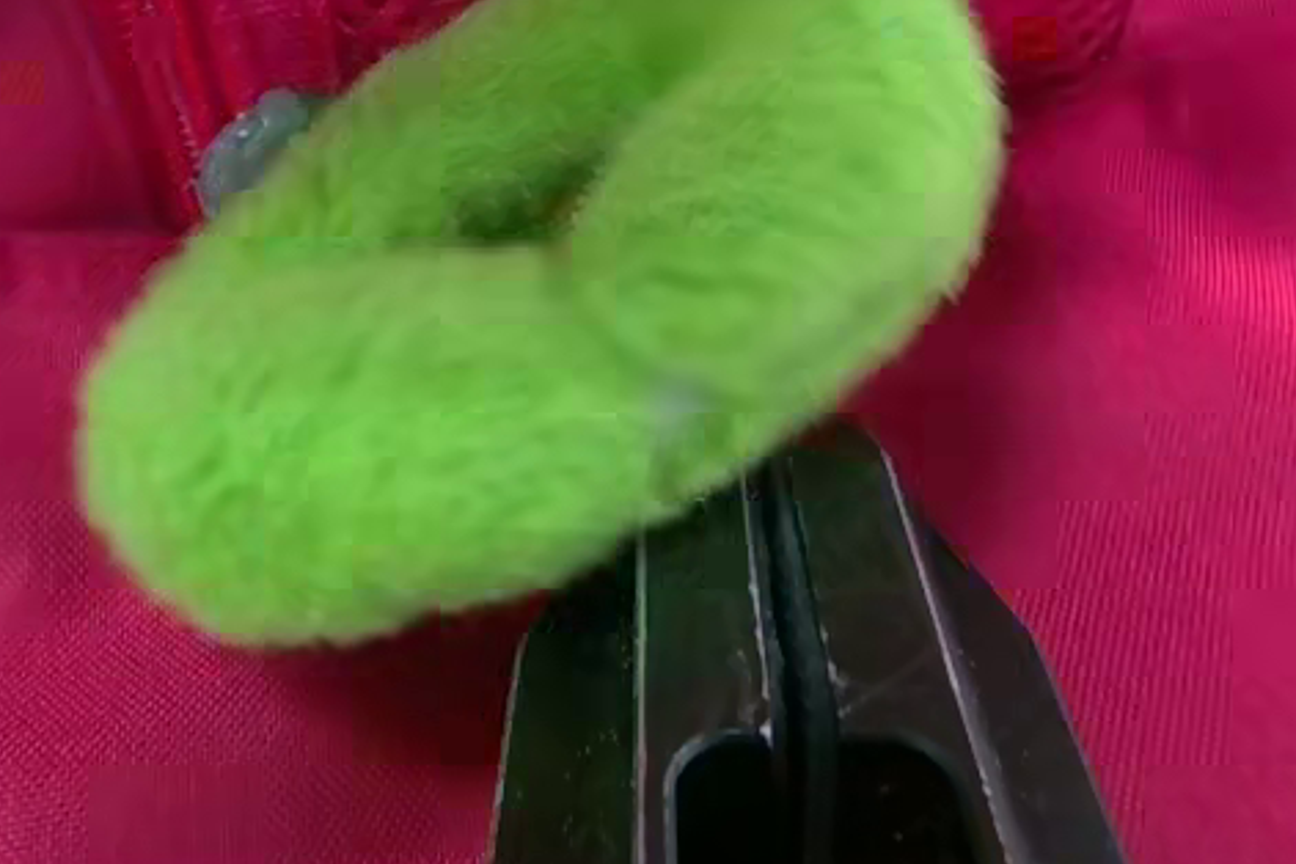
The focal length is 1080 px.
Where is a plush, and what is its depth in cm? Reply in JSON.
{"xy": [606, 232], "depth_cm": 6.1}
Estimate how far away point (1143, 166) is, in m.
0.134
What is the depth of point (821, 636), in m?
0.061
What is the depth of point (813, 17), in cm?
6.7
